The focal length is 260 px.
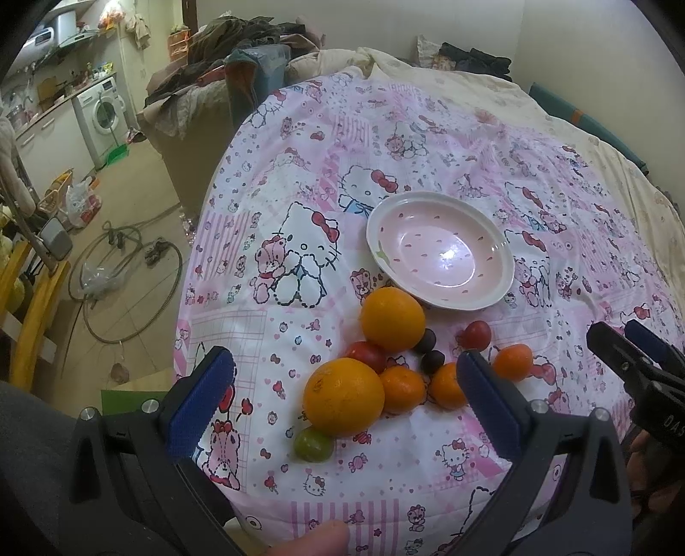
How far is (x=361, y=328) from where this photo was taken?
25.1 cm

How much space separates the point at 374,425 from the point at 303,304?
5.10 inches

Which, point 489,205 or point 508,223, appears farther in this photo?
point 489,205

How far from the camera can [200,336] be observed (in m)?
0.25

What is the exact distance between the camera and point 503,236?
0.32m

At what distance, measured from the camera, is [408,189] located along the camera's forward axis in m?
0.39

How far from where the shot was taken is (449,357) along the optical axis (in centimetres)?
24.3

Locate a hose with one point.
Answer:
[179,268]

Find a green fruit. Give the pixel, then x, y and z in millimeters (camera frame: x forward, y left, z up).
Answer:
[313,445], at (160, 22, -122)

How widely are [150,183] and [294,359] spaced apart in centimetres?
165.9

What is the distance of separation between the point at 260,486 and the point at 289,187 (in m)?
0.34

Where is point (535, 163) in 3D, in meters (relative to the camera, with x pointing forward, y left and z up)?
(0.509, -0.498, 0.292)

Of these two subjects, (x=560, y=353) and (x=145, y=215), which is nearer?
(x=560, y=353)

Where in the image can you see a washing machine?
(105, 115)

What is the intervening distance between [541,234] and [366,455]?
425mm

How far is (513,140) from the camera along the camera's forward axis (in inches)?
22.02

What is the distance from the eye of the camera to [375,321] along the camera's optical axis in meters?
0.22

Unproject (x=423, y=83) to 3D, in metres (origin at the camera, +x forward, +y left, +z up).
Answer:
(0.719, -0.280, 0.678)

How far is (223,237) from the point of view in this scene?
1.082 ft

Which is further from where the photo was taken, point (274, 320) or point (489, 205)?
point (489, 205)

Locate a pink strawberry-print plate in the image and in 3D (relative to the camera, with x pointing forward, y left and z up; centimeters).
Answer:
(441, 252), at (33.1, -12.8, 3.0)
